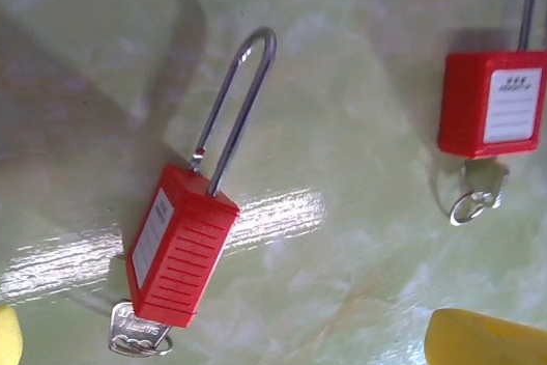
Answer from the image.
(1) In a top-to-bottom list of what's in the photo, would the red padlock be placed after the key at (140, 333)?
[A] no
[B] yes
Solution: [A]
(2) With columns numbered from the right edge, is the column shift that would bring the red padlock to the centre negative or positive?
[A] negative
[B] positive
Solution: [A]
